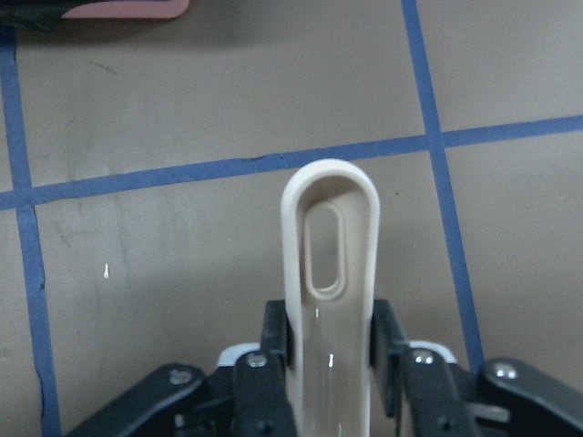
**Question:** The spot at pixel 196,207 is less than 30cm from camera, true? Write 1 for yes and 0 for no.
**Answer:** 1

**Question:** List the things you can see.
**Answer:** A white slotted handle, black gripper fingers, a surface with blue lines, and part of a pink and dark object.

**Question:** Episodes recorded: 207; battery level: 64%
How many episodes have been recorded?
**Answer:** 207 episodes

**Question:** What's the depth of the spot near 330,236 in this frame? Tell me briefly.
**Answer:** 24.6cm.

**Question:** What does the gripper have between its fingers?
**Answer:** A white handle with a slot

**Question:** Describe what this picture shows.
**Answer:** A black gripper holds a white handle with a slotted end above a grey-brown surface marked with blue lines, and part of a pink and dark object shows at the top left.

